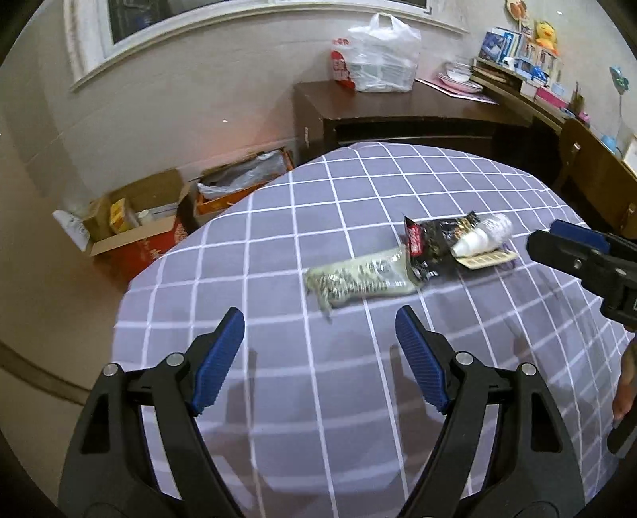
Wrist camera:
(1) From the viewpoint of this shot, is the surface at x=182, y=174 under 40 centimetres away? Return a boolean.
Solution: false
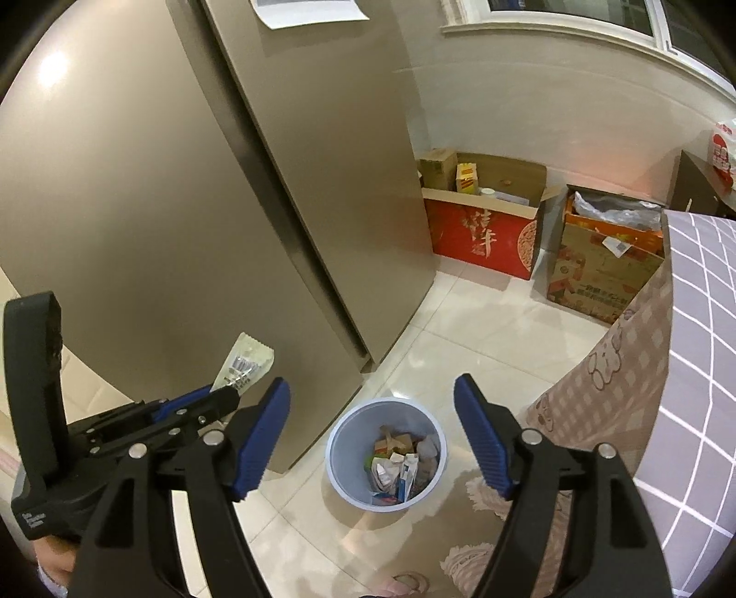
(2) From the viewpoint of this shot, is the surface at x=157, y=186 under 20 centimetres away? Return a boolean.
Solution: false
